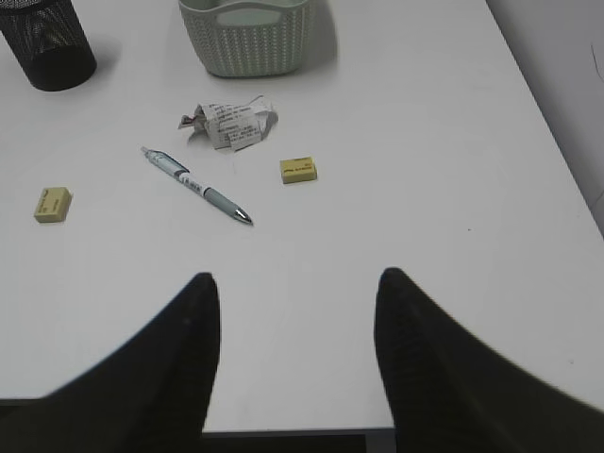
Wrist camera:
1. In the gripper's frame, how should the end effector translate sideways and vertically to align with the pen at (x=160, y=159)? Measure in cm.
It's 12.9 centimeters to the left and 7.1 centimeters down.
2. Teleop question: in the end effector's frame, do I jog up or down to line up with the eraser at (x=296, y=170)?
You'd move down.
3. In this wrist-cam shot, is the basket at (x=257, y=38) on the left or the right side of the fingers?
Hmm, left.
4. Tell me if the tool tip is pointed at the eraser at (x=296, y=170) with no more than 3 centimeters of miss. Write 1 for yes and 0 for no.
0
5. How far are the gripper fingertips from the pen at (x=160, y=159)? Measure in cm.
Around 36.8 centimeters, I'd say.
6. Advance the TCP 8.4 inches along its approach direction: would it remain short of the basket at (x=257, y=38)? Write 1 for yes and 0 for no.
1
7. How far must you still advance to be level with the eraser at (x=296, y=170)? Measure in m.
0.315 meters more.
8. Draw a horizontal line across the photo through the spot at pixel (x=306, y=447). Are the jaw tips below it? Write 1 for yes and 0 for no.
0.
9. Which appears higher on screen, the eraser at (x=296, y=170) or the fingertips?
The eraser at (x=296, y=170) is higher in the photo.
